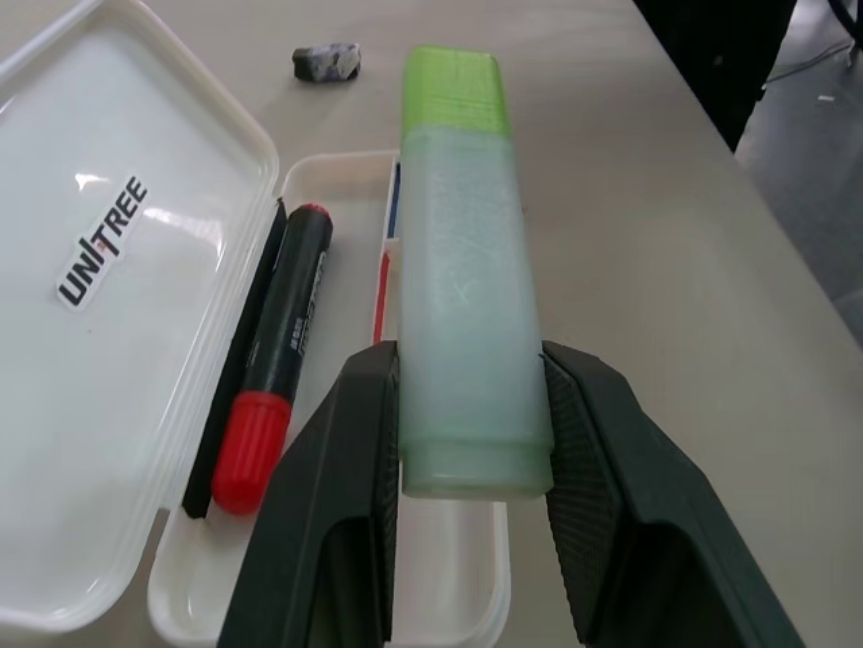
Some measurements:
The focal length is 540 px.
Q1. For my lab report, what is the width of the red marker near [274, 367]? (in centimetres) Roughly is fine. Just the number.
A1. 2

